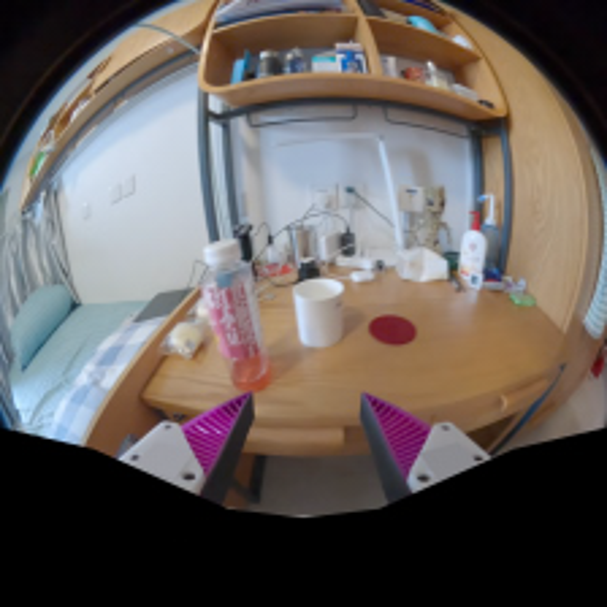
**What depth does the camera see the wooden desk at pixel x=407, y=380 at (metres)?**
0.284 metres

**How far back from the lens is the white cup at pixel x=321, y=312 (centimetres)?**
33.2 centimetres

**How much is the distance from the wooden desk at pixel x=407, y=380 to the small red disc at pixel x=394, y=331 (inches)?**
4.5 inches

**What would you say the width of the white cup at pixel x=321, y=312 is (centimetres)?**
6.7 centimetres

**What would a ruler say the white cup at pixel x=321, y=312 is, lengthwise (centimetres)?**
10.6 centimetres

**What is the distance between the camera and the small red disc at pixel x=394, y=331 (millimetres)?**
382 millimetres

